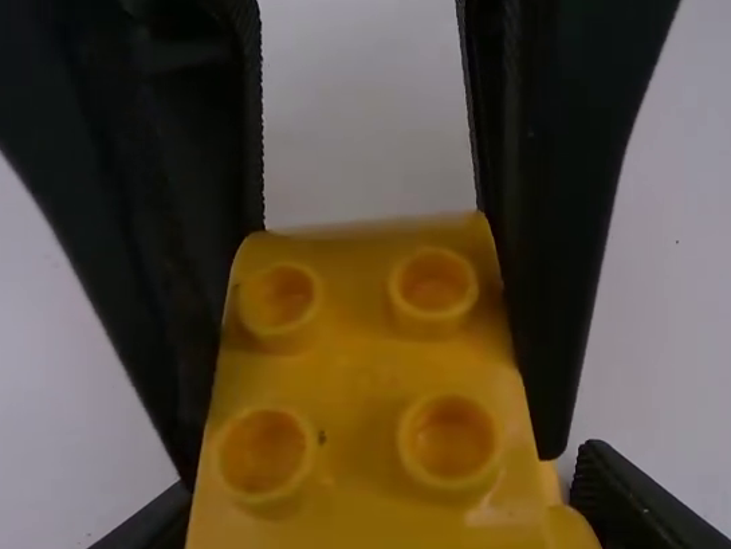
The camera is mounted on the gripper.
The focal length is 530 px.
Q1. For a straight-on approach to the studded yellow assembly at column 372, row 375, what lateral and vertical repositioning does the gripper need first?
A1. 0.2in to the left, then 1.6in up

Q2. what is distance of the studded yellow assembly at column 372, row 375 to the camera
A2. around 2.1in

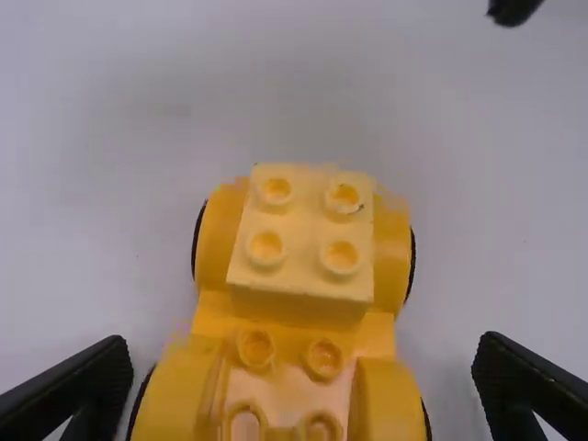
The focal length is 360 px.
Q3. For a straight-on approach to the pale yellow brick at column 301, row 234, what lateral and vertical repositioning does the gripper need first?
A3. 0.0in to the left, then 1.4in up

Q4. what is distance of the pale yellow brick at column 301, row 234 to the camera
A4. around 3.2in

